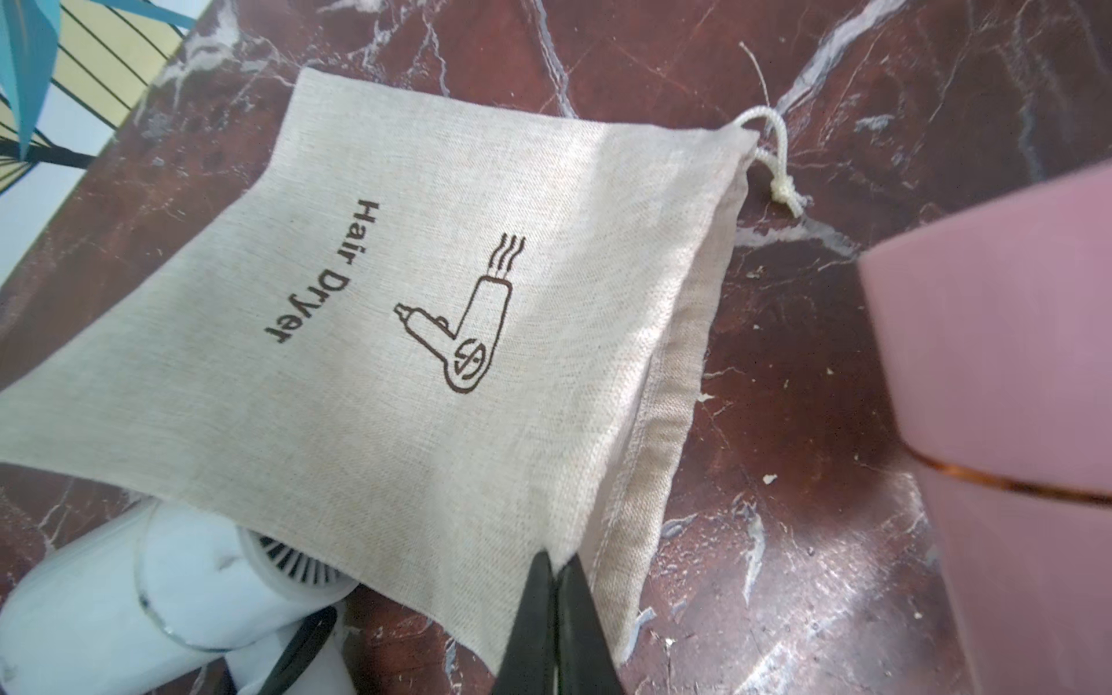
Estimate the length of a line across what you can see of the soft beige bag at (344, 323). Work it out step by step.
True size ≈ 23.7 cm
Edge pixels: (156, 271), (691, 419)
Size in pixels = √((691 - 156)² + (419 - 271)²) = 555 px
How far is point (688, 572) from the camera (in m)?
0.16
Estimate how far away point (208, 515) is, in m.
0.13
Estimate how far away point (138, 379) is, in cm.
13.8
